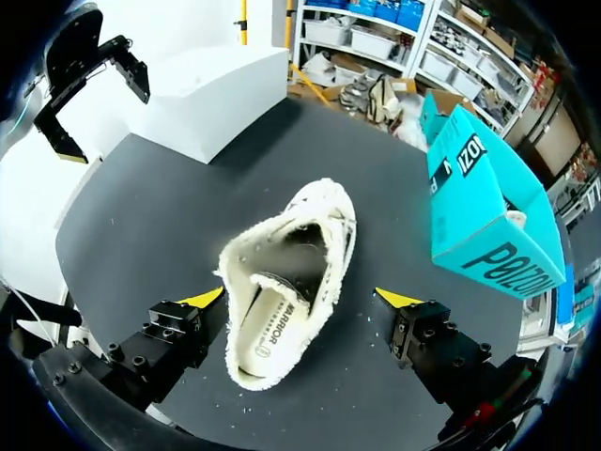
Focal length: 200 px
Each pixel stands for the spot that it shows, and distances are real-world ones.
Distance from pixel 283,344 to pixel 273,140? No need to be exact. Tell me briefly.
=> Roughly 13 inches in a straight line.
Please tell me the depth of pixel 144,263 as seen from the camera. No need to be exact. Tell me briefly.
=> Maybe 9 inches.
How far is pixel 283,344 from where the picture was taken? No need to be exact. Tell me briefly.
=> 7 inches.
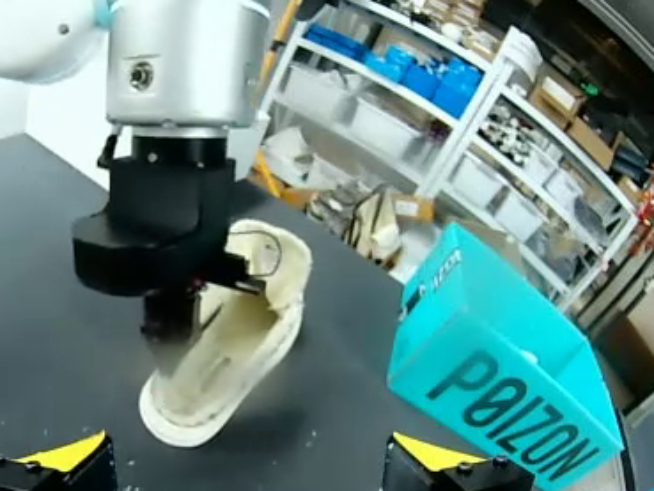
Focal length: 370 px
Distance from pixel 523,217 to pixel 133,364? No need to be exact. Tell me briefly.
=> Roughly 89 inches in a straight line.
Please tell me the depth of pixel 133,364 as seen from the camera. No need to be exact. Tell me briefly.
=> Maybe 12 inches.
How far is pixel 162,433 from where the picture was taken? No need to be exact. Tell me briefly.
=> 10 inches.
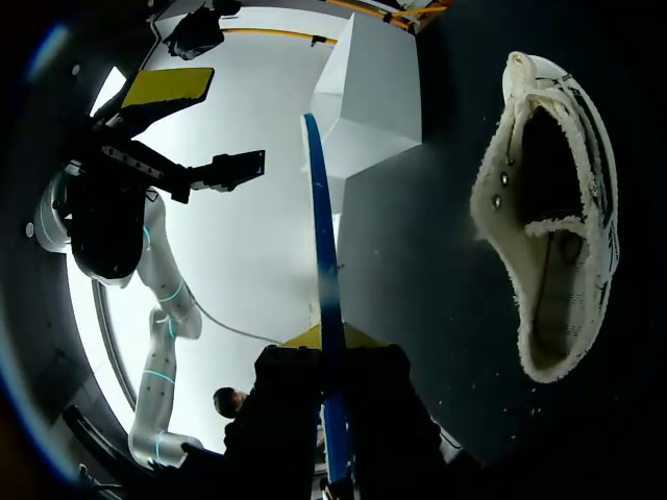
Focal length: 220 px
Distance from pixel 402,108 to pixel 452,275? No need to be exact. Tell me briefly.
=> Roughly 10 inches in a straight line.
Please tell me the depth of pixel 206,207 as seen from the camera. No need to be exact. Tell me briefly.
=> Maybe 49 inches.
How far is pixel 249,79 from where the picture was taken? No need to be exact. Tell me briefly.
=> 48 inches.
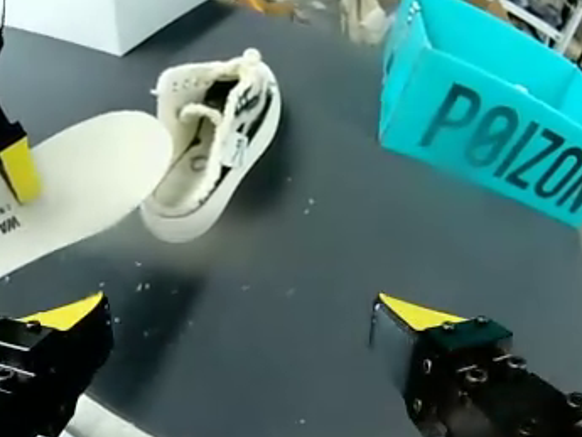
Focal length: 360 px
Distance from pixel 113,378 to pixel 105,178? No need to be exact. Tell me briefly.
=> Roughly 6 inches in a straight line.
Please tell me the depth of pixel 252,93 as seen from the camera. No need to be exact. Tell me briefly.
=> Maybe 14 inches.
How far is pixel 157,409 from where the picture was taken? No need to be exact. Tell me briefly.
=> 10 inches.
